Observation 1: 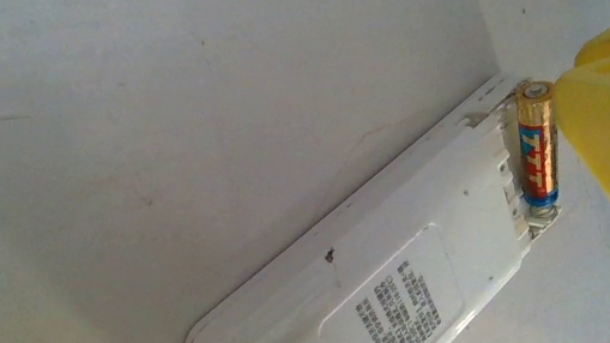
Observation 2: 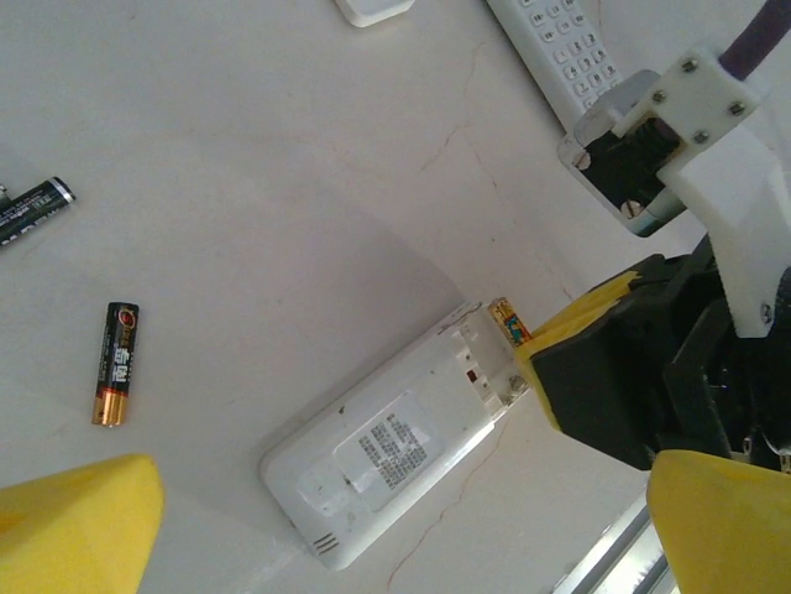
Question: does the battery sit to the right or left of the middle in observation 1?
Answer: right

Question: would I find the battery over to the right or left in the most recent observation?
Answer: left

